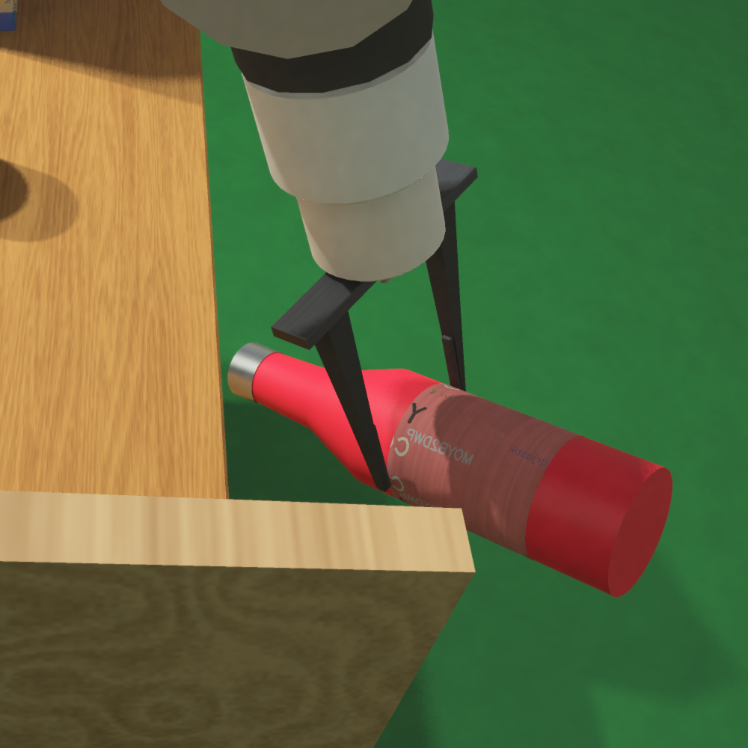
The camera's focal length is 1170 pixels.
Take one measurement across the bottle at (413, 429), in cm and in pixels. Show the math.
Real span ≈ 23.4 cm
Endpoints: (238, 351), (658, 540)
Apparent span = √((658 − 238)² + (540 − 351)²) = 461 px
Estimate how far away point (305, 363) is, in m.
0.603
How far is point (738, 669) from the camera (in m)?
1.439
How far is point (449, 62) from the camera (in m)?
2.211
